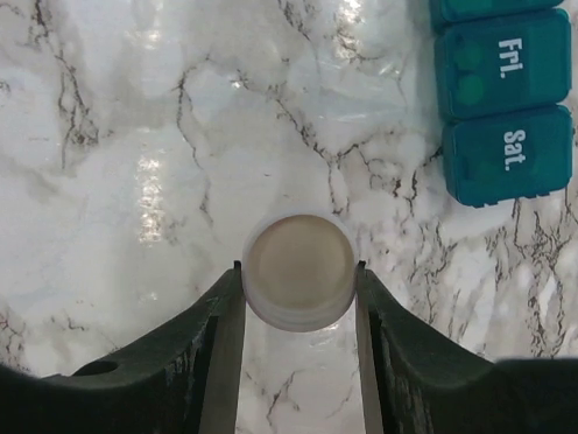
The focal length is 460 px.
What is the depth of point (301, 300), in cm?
16.1
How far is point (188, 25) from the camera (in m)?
0.153
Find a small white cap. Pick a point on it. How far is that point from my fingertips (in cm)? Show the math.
Where the fingertips would meet: at (301, 280), depth ~ 14.9 cm
Small white cap: at (300, 260), depth ~ 15.8 cm
Ahead = object depth - fingertip depth = 15.8 - 14.9 = 0.9 cm
Right of the fingertips ~ -0.1 cm
Down from the fingertips ~ -0.5 cm
Straight-line distance = sqrt(ahead**2 + right**2 + down**2) = sqrt(0.9**2 + (-0.1)**2 + (-0.5)**2) = 1.0 cm
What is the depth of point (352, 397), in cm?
19.7
